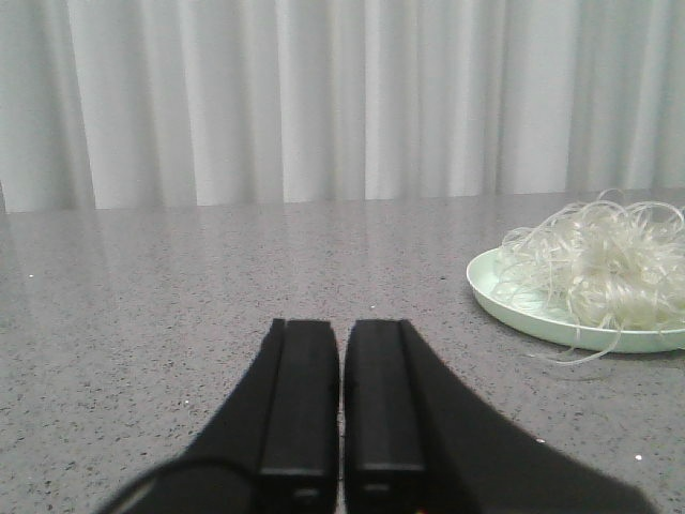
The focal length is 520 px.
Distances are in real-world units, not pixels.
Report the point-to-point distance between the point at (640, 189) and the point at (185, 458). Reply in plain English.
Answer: The Euclidean distance from the point at (640, 189) to the point at (185, 458) measures 877 millimeters.
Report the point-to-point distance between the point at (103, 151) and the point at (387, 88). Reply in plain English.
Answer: The Euclidean distance from the point at (103, 151) to the point at (387, 88) measures 426 millimeters.
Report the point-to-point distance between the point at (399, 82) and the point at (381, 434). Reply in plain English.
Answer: The Euclidean distance from the point at (399, 82) to the point at (381, 434) measures 729 millimeters.
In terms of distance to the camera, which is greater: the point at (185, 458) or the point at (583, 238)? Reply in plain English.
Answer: Checking the point at (185, 458) against the point at (583, 238), the farther from the camera turns out to be the point at (583, 238).
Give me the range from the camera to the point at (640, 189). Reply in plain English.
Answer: The point at (640, 189) is at a depth of 803 millimeters.
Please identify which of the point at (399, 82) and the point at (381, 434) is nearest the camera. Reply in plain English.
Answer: Of the point at (399, 82) and the point at (381, 434), nearest the camera position is the point at (381, 434).
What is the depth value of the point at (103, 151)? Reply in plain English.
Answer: The point at (103, 151) appears at a camera distance of 775 millimeters.
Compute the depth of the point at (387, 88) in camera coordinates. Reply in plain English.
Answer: From the look of it, the point at (387, 88) is 756 millimeters from the camera.
